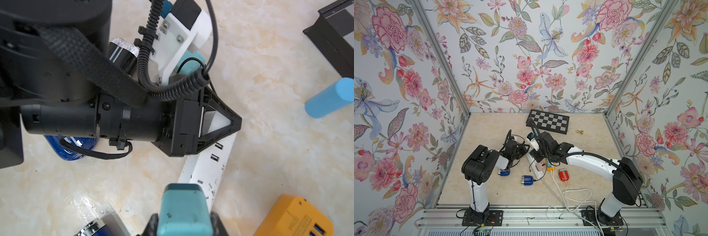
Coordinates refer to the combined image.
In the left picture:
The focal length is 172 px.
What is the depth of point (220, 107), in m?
0.185
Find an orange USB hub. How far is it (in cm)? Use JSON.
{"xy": [290, 228], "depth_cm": 18.9}
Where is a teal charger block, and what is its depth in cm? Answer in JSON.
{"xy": [184, 215], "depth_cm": 8.0}
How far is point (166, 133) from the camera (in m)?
0.149
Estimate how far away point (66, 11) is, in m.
0.063
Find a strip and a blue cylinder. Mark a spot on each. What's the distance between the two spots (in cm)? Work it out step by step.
Strip: at (209, 167), depth ≈ 21.4 cm
Blue cylinder: at (331, 97), depth ≈ 21.0 cm
Difference in the image plane ≈ 17.1 cm
Depth difference = 21.4 − 21.0 = 0.4 cm
Distance = √(difference in the image plane² + depth difference²) = √(17.1² + 0.4²) = 17.1 cm
